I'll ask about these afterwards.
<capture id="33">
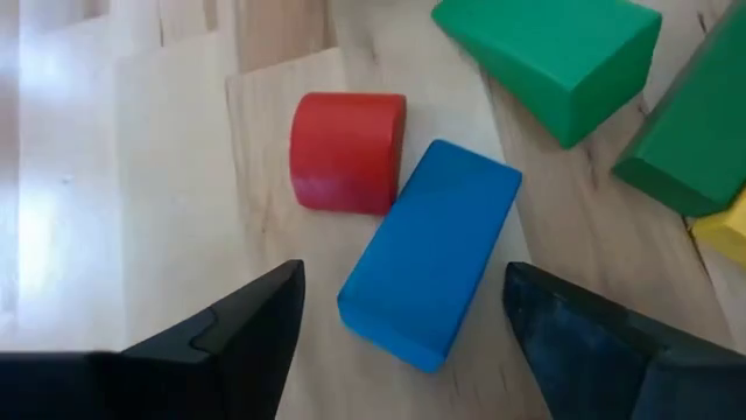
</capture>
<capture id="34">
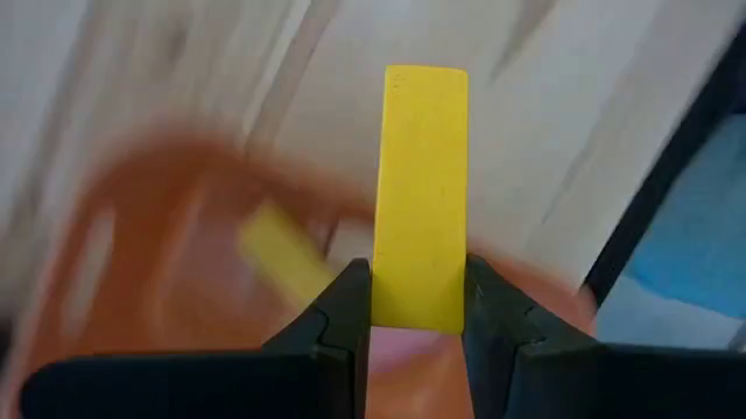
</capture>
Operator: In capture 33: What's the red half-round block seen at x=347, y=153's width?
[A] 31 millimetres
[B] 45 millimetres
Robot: [A]
